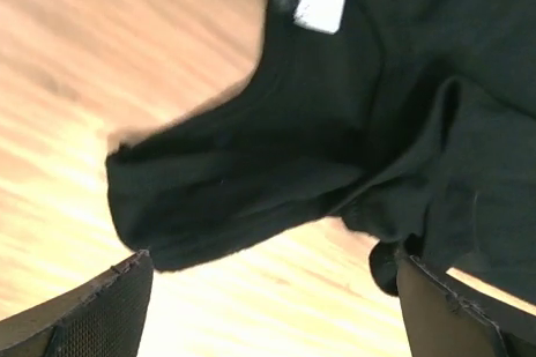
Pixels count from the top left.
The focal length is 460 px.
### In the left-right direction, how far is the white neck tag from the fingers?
For the white neck tag: 0.018 metres to the right.

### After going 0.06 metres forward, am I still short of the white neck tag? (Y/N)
Y

